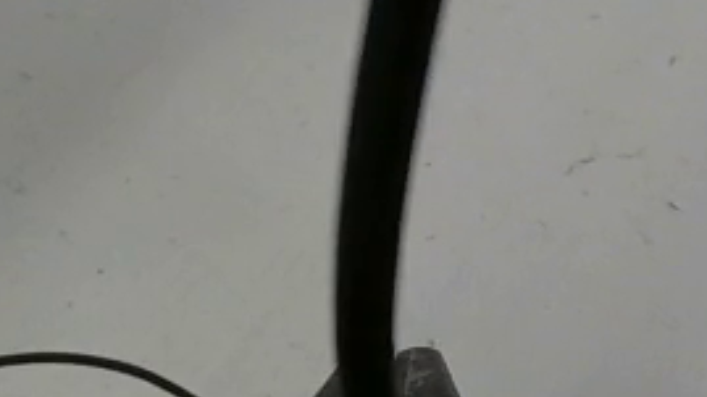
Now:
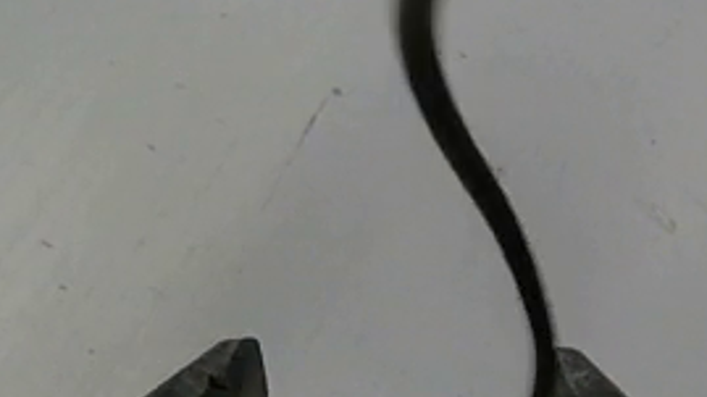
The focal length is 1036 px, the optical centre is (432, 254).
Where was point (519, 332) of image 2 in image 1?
out of view
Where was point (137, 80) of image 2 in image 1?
[258, 340]
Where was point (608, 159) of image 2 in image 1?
[686, 394]
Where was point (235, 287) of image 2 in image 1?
out of view
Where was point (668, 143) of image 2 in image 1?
out of view
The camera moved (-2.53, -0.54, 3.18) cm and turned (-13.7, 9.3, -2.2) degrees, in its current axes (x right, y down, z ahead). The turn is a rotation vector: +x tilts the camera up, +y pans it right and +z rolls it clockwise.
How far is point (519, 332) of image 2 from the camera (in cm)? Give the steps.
Same point in image 1: out of view, so can't triangulate
Depth by eye ≈ 26.4 cm
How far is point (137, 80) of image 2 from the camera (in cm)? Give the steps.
Same point in image 1: (258, 340)
Lens distortion: small
With the camera's turn undone = (258, 340) rotated by (13.7, -9.3, 2.2) degrees = (77, 78)
Parallax in x = 77 - 137 = -60 px
Pixels from centre = 77 - 432 = -355 px
Depth = (focal length × move right - pixels from centre × move ahead) / parallax = (1036 × (-2.53) - (-355) × 3.18) / (-60) = (-2621.08 - (-1128.9)) / (-60) = -1492.18 / (-60) = 24.9 cm
